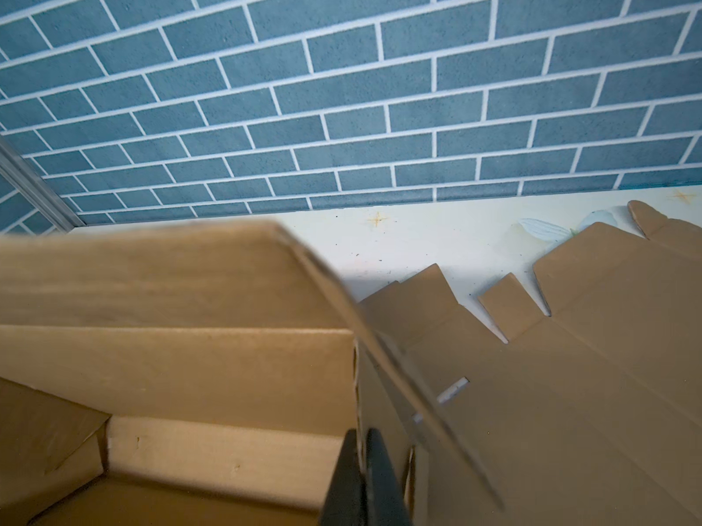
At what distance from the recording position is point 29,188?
0.62m

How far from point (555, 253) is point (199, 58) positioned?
501 mm

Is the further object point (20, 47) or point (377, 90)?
point (20, 47)

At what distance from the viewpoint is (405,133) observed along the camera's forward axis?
42.9 centimetres

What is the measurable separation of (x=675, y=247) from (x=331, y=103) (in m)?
0.43

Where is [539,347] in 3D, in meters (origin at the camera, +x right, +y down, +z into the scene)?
(0.169, 0.071, 0.259)

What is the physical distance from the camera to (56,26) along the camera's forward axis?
1.412 ft

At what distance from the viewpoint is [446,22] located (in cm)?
34.1

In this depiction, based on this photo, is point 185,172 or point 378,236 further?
point 185,172

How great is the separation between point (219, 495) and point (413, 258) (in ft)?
0.97

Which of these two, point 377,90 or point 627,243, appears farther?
point 377,90

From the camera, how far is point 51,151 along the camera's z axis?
0.58 m

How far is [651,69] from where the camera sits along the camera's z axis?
330mm

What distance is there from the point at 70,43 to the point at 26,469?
1.671 feet

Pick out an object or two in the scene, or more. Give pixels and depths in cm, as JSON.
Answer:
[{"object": "large flat cardboard sheet", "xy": [614, 341], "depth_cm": 24.8}]

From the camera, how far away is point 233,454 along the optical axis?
0.753 ft

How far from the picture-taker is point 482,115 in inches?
15.49

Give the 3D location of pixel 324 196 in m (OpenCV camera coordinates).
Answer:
(-0.045, -0.107, 0.527)
